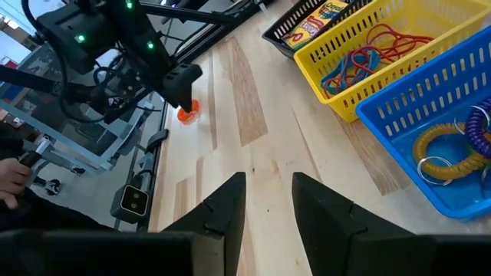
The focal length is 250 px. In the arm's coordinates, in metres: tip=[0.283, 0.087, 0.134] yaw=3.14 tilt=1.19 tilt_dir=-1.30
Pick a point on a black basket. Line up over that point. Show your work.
Black basket: pixel (295, 14)
Where the gripper would land: (364, 266)
Gap right in the picture ≈ 0.018 m, ignoring height (the point only appears left of the landing spot because of the viewpoint)
Gap up in the picture ≈ 0.368 m
Picture right, in the arm's axes = (cos(yaw), sin(yaw)) = (cos(3.14), sin(3.14)) = (-1.000, 0.002)
Picture up, in the arm's axes = (-sin(yaw), cos(yaw)) = (-0.002, -1.000)
Move = gap right × picture right + gap up × picture up = 0.018 × (-1.000, 0.002) + 0.368 × (-0.002, -1.000) = (-0.019, -0.368) m
New position = tip + move = (0.283, 0.087) + (-0.019, -0.368) = (0.264, -0.281) m
Length of the move = √((-0.019)² + (-0.368)²) = 0.368 m
Lined up already (within 0.02 m)? 0.368 ≥ 0.02, so no
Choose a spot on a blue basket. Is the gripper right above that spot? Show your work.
Blue basket: pixel (430, 96)
Where the gripper would land: (364, 266)
Gap right in the picture ≈ 0.101 m
Gap up in the picture ≈ 0.115 m
Picture right, in the arm's axes = (cos(yaw), sin(yaw)) = (cos(3.14), sin(3.14)) = (-1.000, 0.002)
Picture up, in the arm's axes = (-sin(yaw), cos(yaw)) = (-0.002, -1.000)
Move = gap right × picture right + gap up × picture up = 0.101 × (-1.000, 0.002) + 0.115 × (-0.002, -1.000) = (-0.101, -0.115) m
New position = tip + move = (0.283, 0.087) + (-0.101, -0.115) = (0.182, -0.028) m
Length of the move = √((-0.101)² + (-0.115)²) = 0.153 m
Lined up (within 0.02 m)? 0.153 ≥ 0.02, so no
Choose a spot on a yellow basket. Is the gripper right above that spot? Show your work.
Yellow basket: pixel (447, 20)
Where the gripper would land: (364, 266)
Gap right in the picture ≈ 0.153 m
Gap up in the picture ≈ 0.196 m
Picture right, in the arm's axes = (cos(yaw), sin(yaw)) = (cos(3.14), sin(3.14)) = (-1.000, 0.002)
Picture up, in the arm's axes = (-sin(yaw), cos(yaw)) = (-0.002, -1.000)
Move = gap right × picture right + gap up × picture up = 0.153 × (-1.000, 0.002) + 0.196 × (-0.002, -1.000) = (-0.153, -0.196) m
New position = tip + move = (0.283, 0.087) + (-0.153, -0.196) = (0.130, -0.109) m
Length of the move = √((-0.153)² + (-0.196)²) = 0.249 m
Lined up (within 0.02 m)? 0.249 ≥ 0.02, so no
